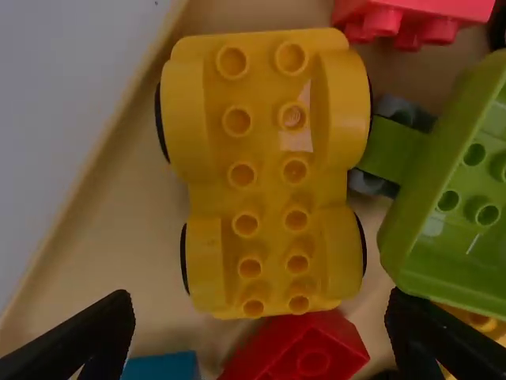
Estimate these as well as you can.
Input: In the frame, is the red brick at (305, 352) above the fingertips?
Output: No.
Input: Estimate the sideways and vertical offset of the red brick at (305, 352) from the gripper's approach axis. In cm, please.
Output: Shift 1.8 cm to the right and 3.9 cm down.
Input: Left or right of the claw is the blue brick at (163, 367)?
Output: The blue brick at (163, 367)? left.
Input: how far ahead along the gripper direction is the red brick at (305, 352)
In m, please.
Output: Around 0.013 m to go.
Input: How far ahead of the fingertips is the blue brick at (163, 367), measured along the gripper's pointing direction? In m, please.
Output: Around 0.020 m forward.
